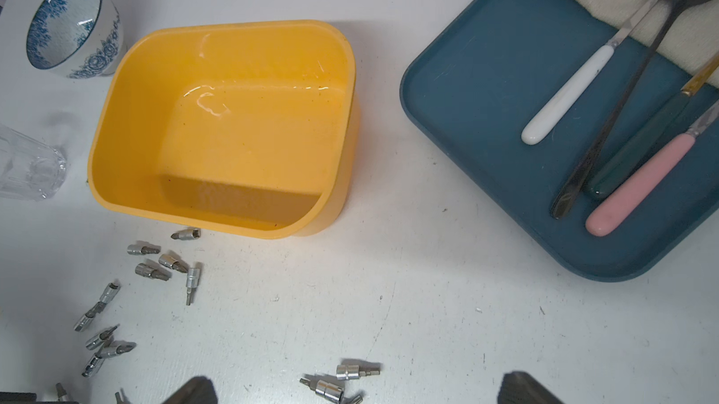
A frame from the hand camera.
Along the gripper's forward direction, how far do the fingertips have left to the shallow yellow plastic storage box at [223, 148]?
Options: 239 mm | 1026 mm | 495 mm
239 mm
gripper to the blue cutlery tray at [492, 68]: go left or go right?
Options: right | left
right
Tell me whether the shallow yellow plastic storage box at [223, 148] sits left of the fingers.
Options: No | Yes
Yes
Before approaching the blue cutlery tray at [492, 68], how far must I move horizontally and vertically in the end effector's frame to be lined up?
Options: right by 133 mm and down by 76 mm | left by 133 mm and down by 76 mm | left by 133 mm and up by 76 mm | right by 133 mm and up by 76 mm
right by 133 mm and up by 76 mm
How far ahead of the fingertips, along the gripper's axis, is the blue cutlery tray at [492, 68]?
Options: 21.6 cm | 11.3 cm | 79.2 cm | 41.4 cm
21.6 cm
